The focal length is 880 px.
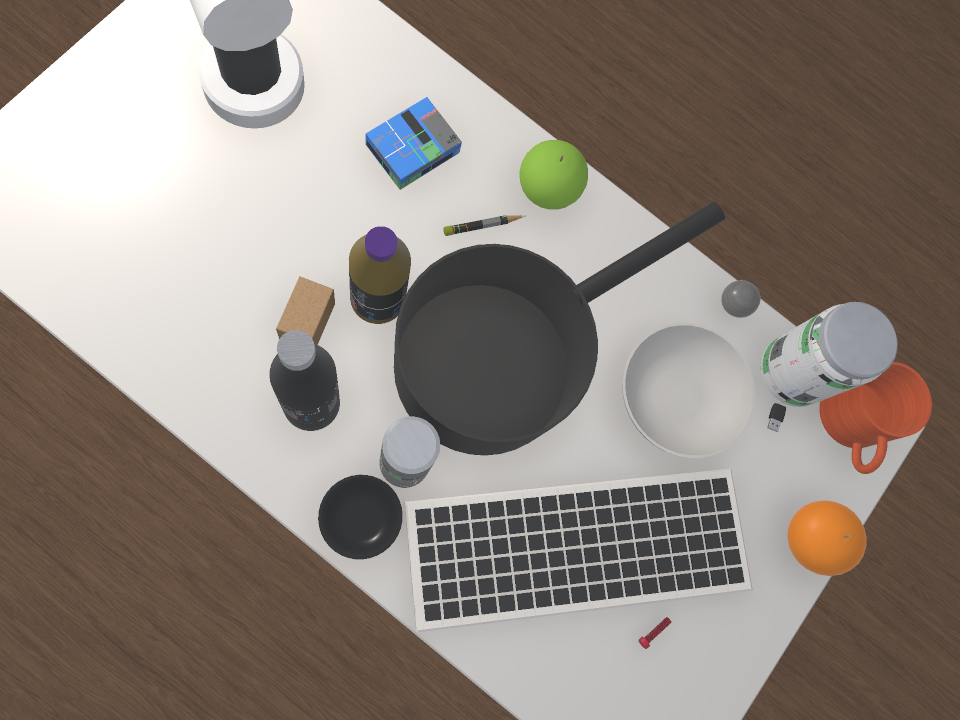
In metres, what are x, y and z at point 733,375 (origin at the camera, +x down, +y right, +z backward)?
(0.017, 0.282, -0.977)

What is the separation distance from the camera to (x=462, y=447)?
0.904 m

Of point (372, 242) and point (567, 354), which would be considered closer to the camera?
point (372, 242)

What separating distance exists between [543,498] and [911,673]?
137.1 centimetres

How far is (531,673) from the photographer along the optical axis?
89.5cm

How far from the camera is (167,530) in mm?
1741

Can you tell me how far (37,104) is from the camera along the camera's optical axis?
97.2cm

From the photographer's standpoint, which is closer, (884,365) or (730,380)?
(884,365)

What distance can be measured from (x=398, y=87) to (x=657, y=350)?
43.1cm

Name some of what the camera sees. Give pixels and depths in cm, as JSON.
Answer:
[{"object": "pot", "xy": [508, 339], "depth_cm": 97.4}, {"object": "bolt", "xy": [654, 633], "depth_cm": 91.2}]

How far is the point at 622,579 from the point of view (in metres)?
0.916

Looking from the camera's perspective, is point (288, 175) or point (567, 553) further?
point (288, 175)

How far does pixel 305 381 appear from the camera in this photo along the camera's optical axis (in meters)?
0.760

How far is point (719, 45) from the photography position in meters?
2.183

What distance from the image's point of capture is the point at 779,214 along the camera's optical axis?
6.859 feet

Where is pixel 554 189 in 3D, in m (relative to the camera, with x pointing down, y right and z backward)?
(-0.187, 0.082, -0.963)

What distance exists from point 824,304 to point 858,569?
60.1cm

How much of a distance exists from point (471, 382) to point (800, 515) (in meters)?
0.375
